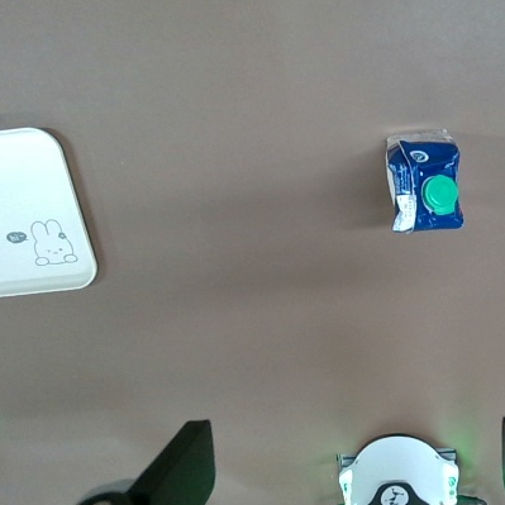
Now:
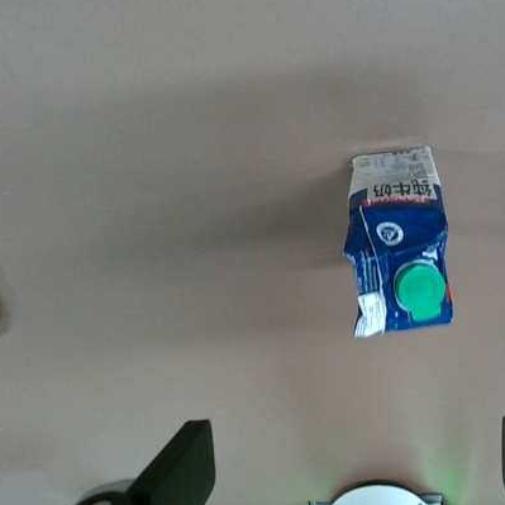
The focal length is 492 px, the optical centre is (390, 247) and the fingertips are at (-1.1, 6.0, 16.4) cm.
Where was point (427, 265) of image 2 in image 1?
[445, 175]
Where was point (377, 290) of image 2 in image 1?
[410, 191]
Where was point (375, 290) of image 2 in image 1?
[409, 191]
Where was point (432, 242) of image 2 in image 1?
[448, 161]
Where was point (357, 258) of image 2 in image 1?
[397, 167]
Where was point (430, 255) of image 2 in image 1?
[447, 170]
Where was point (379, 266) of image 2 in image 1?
[412, 174]
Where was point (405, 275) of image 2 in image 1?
[430, 181]
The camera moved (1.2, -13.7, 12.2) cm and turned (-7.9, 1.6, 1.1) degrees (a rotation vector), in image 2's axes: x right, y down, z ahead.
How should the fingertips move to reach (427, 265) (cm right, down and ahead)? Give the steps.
Match in image 1: (445, 175)
Lens distortion: small
With the camera's turn undone = (445, 175) rotated by (7.9, -1.6, -1.1) degrees = (430, 103)
Disparity in y = 103 - 265 = -162 px
Pixels from centre = 103 - 247 = -144 px
Depth = (focal length · move down - pixels from centre · move ahead) / disparity = (492 · (-13.7) - (-144) · 12.2) / (-162) = (-6740.4 - (-1756.8)) / (-162) = -4983.6 / (-162) = 30.8 cm
Right of the camera = (x - centre x) · depth / focal length = (427 - 390) · 30.8 / 492 = 2.3 cm
Down from the camera = (y - centre y) · depth / focal length = (265 - 247) · 30.8 / 492 = 1.1 cm
From the fingertips = (right, down, depth) - fingertips = (2.3, 1.1, 30.8) - (-1.1, 6.0, 16.4) = (3.4, -4.9, 14.4) cm
Between the fingers? no
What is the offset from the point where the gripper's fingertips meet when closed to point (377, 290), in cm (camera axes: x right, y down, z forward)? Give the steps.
Match in image 1: (410, 191)
Lens distortion: small
With the camera's turn undone = (410, 191) rotated by (7.9, -1.6, -1.1) degrees = (395, 121)
Disparity in y = 121 - 290 = -169 px
Pixels from centre = 121 - 247 = -126 px
Depth = (focal length · move down - pixels from centre · move ahead) / disparity = (492 · (-13.7) - (-126) · 12.2) / (-169) = (-6740.4 - (-1537.2)) / (-169) = -5203.2 / (-169) = 30.8 cm
Right of the camera = (x - centre x) · depth / focal length = (377 - 390) · 30.8 / 492 = -0.8 cm
Down from the camera = (y - centre y) · depth / focal length = (290 - 247) · 30.8 / 492 = 2.7 cm
From the fingertips = (right, down, depth) - fingertips = (-0.8, 2.7, 30.8) - (-1.1, 6.0, 16.4) = (0.3, -3.3, 14.4) cm
Between the fingers? no
